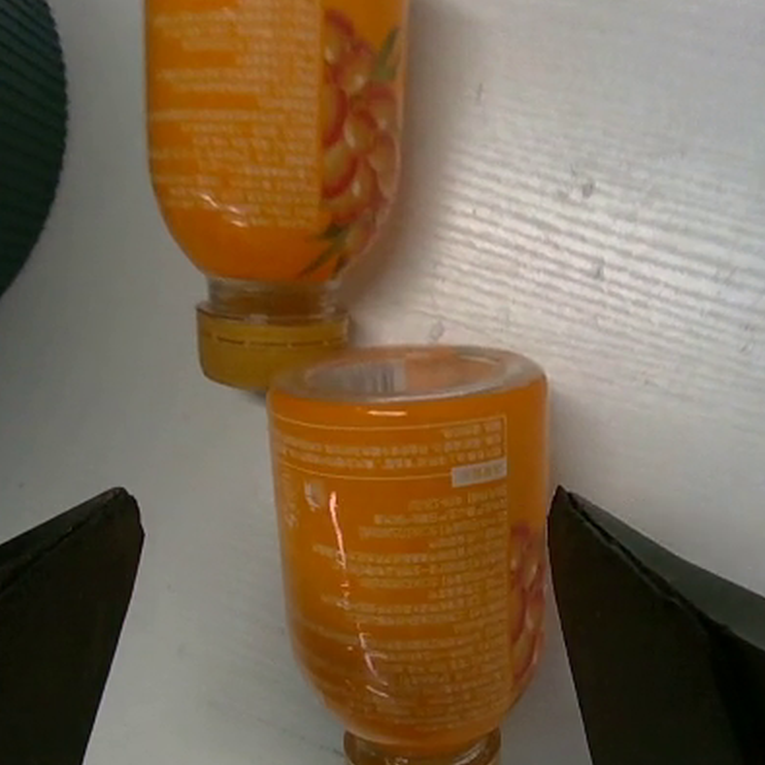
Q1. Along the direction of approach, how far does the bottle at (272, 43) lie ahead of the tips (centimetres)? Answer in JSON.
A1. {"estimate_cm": 8.2}

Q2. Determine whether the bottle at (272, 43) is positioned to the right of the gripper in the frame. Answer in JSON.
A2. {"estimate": false}

